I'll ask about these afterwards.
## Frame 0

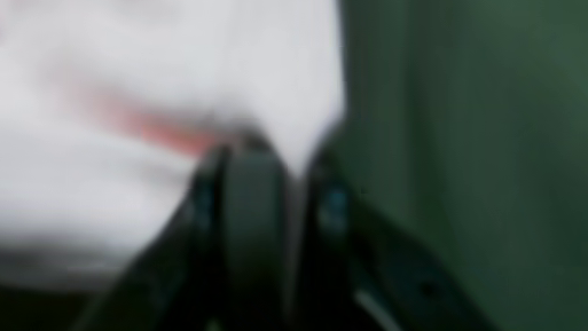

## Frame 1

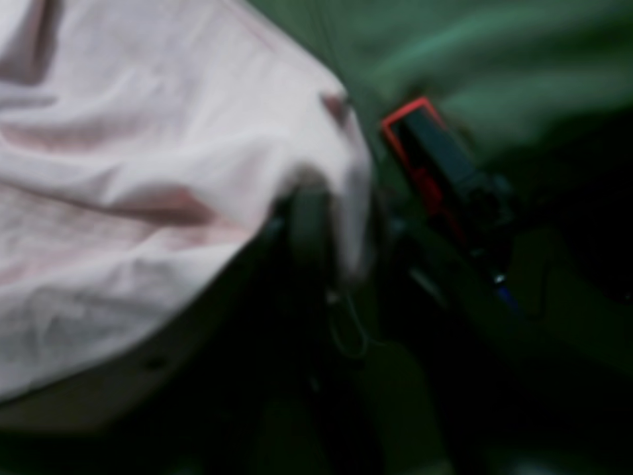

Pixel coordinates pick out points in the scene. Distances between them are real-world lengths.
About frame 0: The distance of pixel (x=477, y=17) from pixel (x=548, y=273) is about 8.9 centimetres.
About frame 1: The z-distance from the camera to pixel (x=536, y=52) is 17.7 centimetres.
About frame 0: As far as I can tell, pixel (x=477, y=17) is 22.1 centimetres from the camera.
